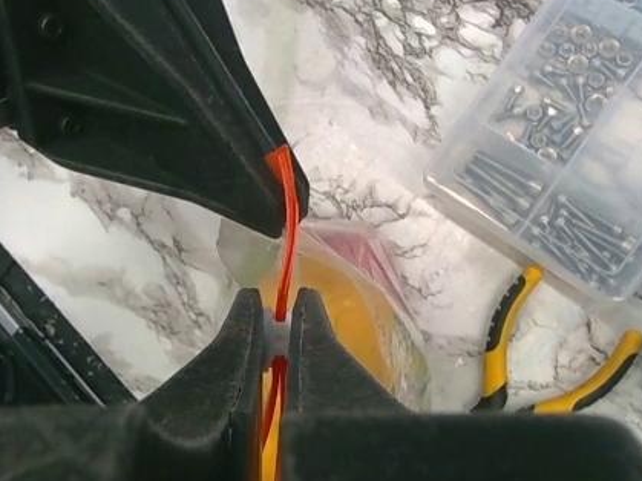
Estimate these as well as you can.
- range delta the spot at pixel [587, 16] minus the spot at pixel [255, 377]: 293 mm
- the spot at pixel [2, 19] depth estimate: 149 mm
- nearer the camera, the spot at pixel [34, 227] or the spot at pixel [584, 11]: the spot at pixel [584, 11]
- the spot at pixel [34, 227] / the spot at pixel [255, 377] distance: 444 mm
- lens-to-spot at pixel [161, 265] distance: 443 mm
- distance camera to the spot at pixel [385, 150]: 415 mm
